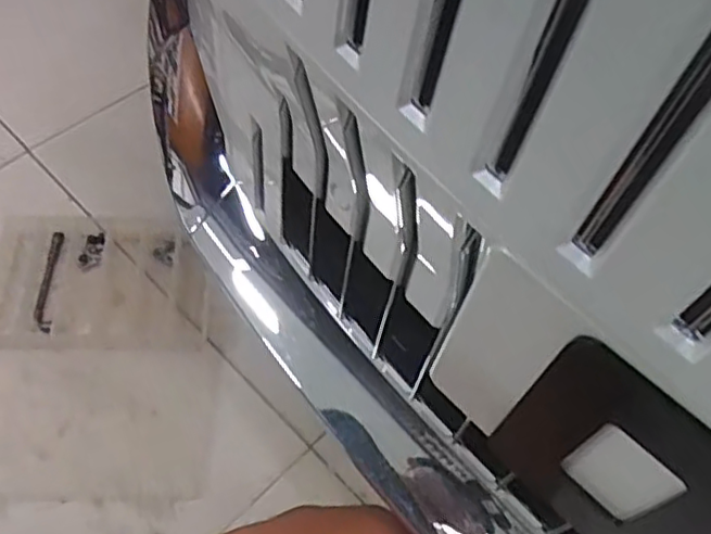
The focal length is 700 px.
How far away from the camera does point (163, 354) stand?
2.793ft

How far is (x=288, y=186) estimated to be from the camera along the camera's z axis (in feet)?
1.689

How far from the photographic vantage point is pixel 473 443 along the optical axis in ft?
1.683

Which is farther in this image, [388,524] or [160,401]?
[160,401]

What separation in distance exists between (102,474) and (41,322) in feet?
0.664

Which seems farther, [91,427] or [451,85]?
[91,427]

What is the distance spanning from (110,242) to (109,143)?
14.9 centimetres

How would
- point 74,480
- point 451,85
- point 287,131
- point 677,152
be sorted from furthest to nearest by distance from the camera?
point 74,480 > point 287,131 > point 451,85 > point 677,152

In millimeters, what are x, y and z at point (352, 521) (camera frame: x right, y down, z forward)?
(-3, 212, 594)

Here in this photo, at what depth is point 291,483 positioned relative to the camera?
798 mm

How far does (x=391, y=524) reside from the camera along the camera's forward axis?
61.1 centimetres

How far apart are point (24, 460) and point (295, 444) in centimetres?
30.7

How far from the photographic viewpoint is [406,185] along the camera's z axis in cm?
32.5

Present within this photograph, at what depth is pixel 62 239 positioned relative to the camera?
0.899m

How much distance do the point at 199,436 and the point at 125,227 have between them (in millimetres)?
296

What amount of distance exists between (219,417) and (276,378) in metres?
0.080

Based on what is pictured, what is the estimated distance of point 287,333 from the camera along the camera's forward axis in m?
0.817

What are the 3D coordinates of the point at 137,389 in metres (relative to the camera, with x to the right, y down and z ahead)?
(-0.259, 0.145, 0.824)

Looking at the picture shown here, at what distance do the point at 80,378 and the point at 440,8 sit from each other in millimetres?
717

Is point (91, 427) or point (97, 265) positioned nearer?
point (91, 427)

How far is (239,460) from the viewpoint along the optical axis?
80.0cm

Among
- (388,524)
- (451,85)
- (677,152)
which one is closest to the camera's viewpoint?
(677,152)

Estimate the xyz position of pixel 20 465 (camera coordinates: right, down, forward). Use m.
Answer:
(-0.379, 0.223, 0.779)
